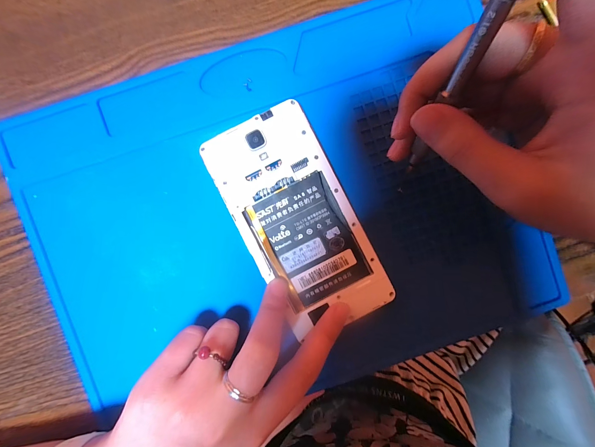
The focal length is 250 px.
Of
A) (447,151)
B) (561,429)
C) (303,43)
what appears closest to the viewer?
(447,151)

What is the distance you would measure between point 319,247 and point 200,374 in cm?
9.3

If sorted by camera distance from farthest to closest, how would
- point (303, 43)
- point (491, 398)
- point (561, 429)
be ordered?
point (491, 398) → point (561, 429) → point (303, 43)

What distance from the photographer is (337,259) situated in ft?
0.531

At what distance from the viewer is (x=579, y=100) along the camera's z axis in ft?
0.270

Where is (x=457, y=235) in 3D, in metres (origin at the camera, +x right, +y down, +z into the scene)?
(0.106, 0.008, 0.167)

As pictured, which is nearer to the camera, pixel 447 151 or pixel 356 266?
pixel 447 151

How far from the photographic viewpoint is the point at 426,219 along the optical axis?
0.167 m

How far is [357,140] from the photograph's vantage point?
16.4 cm

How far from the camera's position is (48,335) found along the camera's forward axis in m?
0.165

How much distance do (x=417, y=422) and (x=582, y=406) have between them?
263 millimetres

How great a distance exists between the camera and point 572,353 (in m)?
0.361

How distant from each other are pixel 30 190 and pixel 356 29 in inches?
9.09

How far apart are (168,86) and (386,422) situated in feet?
1.110

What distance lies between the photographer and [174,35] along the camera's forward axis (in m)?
0.161

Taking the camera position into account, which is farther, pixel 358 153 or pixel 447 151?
pixel 358 153

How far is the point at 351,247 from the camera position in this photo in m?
0.162

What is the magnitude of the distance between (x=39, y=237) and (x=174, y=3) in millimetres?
173

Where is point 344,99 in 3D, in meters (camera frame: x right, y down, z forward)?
(0.031, -0.081, 0.163)

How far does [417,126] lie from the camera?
0.382 ft

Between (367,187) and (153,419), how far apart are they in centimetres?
16.8

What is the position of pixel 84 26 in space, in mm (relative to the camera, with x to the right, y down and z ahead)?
(-136, -126, 160)
